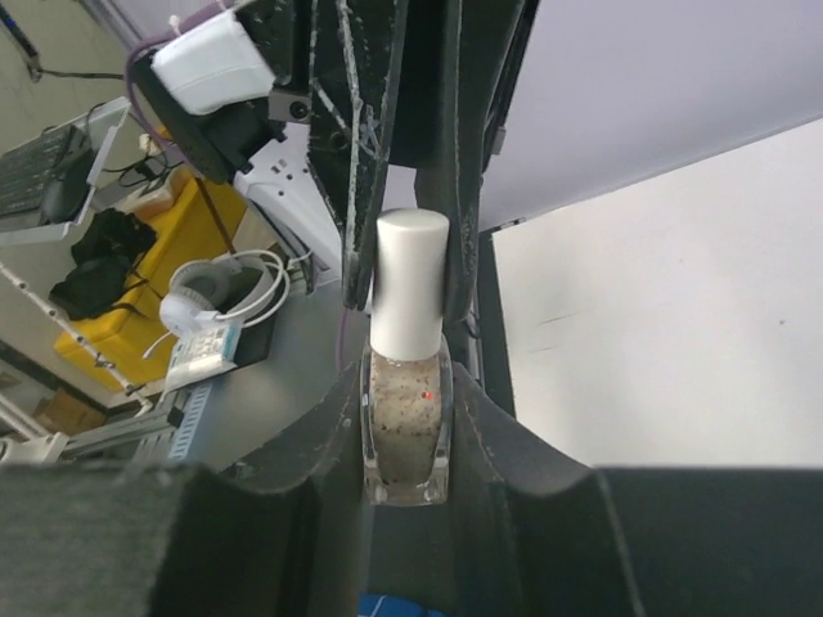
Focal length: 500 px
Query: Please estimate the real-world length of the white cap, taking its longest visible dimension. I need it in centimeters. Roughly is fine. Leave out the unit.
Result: 3
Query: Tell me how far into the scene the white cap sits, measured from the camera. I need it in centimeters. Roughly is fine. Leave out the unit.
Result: 11
